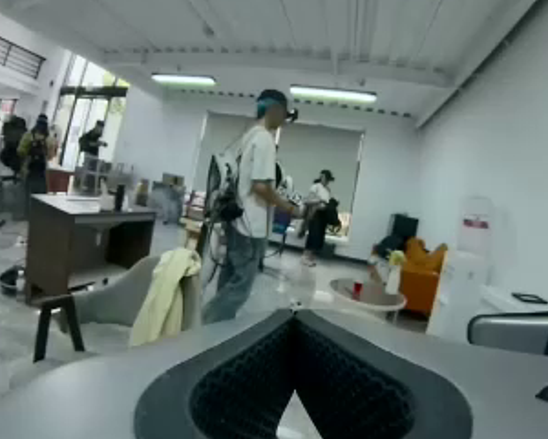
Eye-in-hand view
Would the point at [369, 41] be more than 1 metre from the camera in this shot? yes
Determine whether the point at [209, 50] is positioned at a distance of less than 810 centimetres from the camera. yes
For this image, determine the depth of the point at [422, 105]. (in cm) roughly 397.6 centimetres
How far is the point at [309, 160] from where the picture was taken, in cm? roughly 513.0 centimetres
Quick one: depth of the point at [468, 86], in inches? roughly 103.0 inches
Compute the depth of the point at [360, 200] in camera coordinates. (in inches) roughly 193.4 inches
